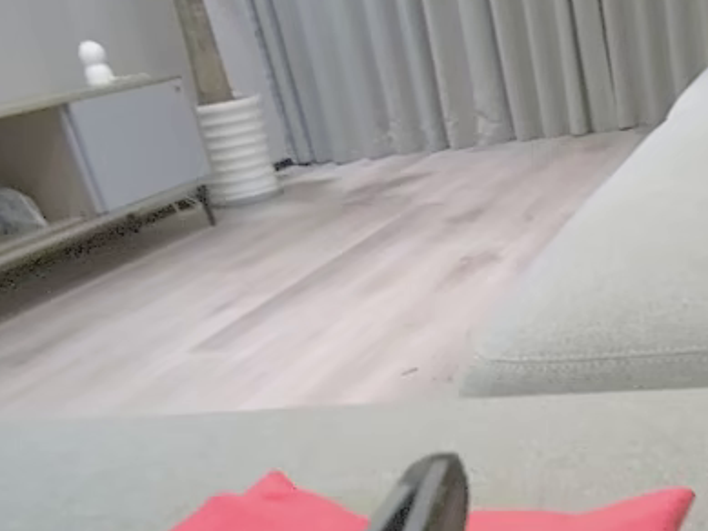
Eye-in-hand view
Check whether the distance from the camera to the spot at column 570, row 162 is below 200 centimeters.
No.
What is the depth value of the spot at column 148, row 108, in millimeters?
I'd estimate 3159 millimeters.
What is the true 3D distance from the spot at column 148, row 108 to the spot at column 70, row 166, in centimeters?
Just about 33.9 centimeters.
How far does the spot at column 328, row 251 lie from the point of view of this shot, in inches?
105.2 inches or so.
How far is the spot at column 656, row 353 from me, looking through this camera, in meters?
Its depth is about 0.598 meters.
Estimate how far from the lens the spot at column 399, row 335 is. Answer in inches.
Roughly 72.3 inches from the viewpoint.
